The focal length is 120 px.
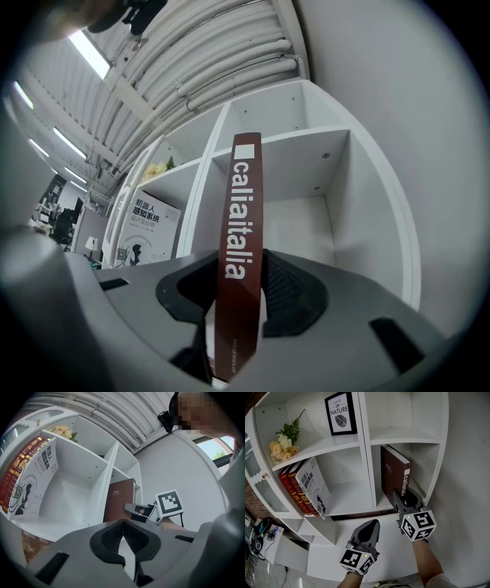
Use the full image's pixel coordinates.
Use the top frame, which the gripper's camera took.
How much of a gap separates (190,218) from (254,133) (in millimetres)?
154

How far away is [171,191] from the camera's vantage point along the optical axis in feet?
1.20

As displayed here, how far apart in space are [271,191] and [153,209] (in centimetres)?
38.0

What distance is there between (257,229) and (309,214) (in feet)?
0.98

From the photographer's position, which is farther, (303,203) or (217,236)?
(303,203)

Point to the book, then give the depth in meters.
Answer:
(241, 229), 0.091 meters

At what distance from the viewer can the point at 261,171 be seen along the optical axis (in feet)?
0.35

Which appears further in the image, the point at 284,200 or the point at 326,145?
the point at 284,200

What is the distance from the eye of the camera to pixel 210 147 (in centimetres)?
24.8

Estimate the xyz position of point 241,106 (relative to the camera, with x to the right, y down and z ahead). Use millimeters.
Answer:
(-14, -334, 374)

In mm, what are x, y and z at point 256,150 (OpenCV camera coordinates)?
(12, -46, 116)

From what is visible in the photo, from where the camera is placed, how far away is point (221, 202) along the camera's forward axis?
0.24 m

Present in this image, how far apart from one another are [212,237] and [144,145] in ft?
6.23

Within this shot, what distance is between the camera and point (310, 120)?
1.069ft

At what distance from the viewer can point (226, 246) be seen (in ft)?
0.28

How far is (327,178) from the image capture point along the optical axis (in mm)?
252

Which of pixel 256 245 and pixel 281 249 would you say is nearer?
pixel 256 245

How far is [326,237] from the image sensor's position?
27.7 centimetres
